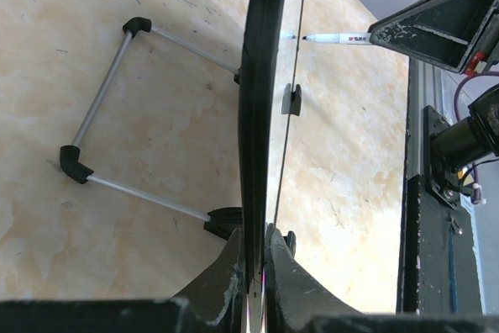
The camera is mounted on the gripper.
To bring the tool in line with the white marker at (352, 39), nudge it right.
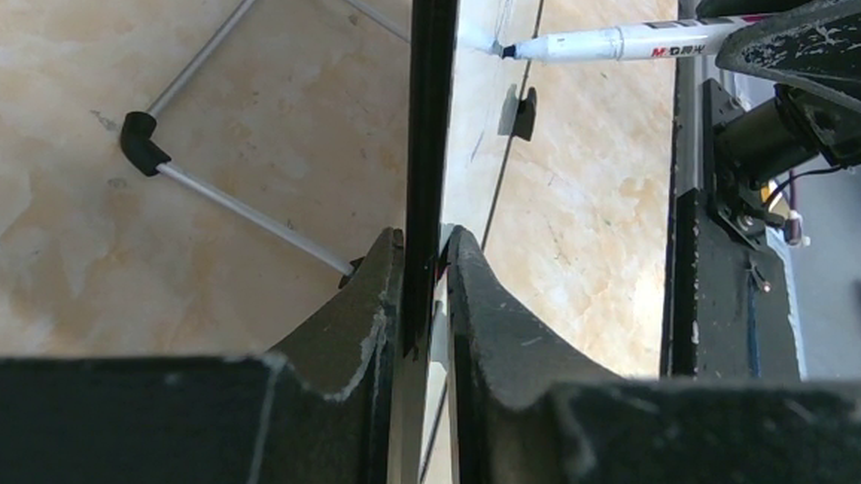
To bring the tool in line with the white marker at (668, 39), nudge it right.
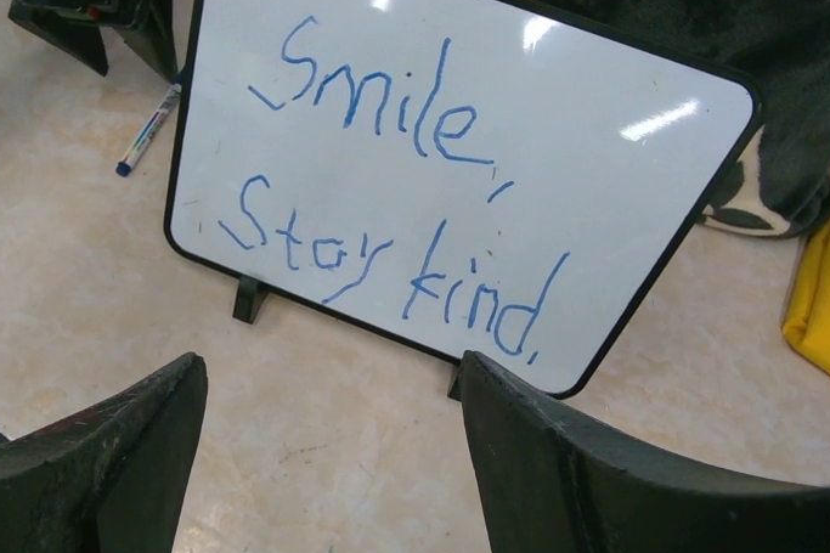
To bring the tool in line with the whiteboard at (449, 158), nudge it right.
